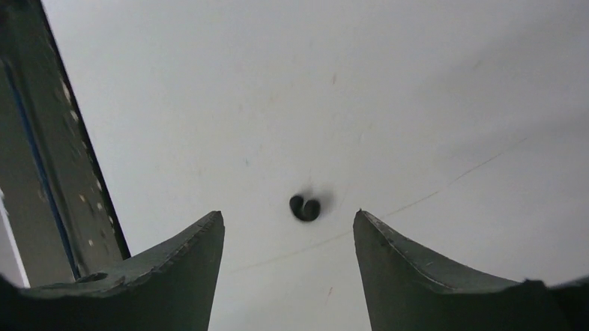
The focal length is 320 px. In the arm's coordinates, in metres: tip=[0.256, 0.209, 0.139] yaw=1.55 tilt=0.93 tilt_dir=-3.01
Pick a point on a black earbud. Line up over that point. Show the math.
Black earbud: at (306, 213)
Where the gripper would land: (317, 206)
Gap right in the image: about -0.009 m
Gap up in the image: about -0.005 m
Image right, in the arm's axes = (cos(yaw), sin(yaw)) = (cos(1.55), sin(1.55)) = (0.021, 1.000)
Image up, in the arm's axes = (-sin(yaw), cos(yaw)) = (-1.000, 0.021)
Move = gap right * image right + gap up * image up = -0.009 * (0.021, 1.000) + (-0.005) * (-1.000, 0.021) = (0.005, -0.009) m
New position = tip + move = (0.256, 0.209) + (0.005, -0.009) = (0.261, 0.200) m
Distance to move = sqrt(0.005^2 + (-0.009)^2) = 0.010 m
Lined up before the move (within 0.02 m)? 0.010 < 0.02, so yes
